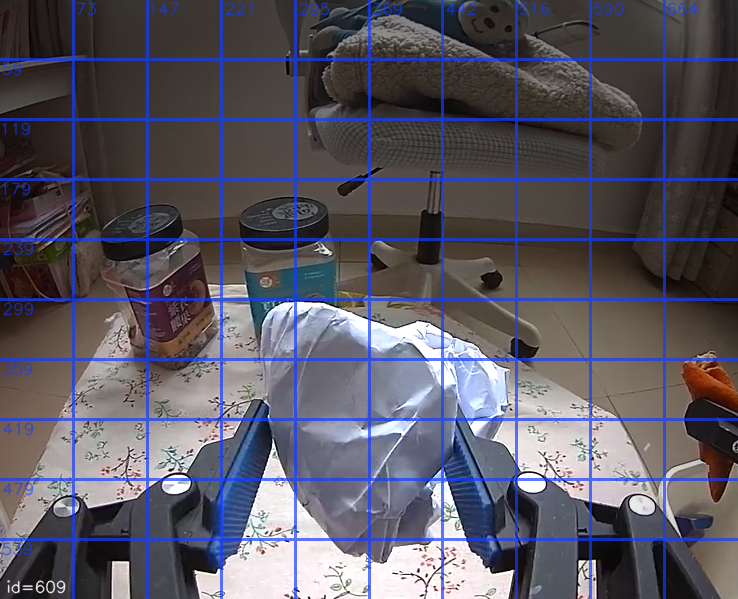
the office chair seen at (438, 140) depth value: 45.0 centimeters.
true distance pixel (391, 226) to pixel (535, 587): 133.5 centimeters.
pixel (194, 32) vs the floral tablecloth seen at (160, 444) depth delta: 59.3 centimeters.
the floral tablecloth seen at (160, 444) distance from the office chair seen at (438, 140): 46.3 centimeters.
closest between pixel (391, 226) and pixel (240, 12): Pixel (240, 12).
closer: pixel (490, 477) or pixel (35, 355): Pixel (490, 477).
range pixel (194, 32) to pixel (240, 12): 15.7 centimeters.
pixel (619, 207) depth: 132.5 centimeters.
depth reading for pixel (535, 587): 4.7 centimeters.
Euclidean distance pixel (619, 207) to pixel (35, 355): 206.6 centimeters.
